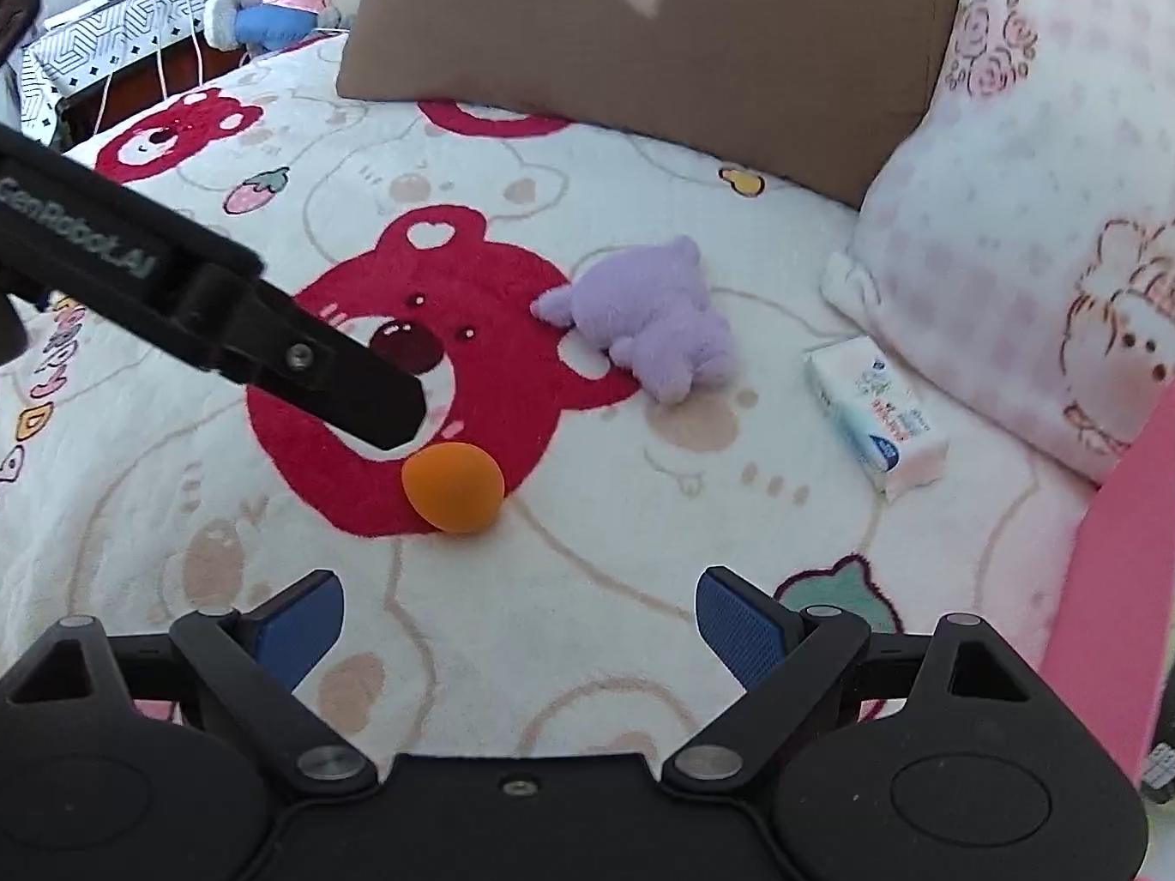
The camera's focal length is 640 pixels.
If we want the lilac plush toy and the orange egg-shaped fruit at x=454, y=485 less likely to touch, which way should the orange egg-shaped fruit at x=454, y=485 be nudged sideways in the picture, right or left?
left

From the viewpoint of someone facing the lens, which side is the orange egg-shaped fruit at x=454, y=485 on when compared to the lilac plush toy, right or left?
right

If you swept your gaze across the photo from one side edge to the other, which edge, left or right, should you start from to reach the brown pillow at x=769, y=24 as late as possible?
left

